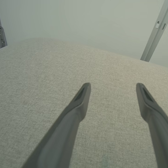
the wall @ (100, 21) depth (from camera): 63.4 cm
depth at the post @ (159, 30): 58.0 cm
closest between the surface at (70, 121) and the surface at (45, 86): the surface at (70, 121)
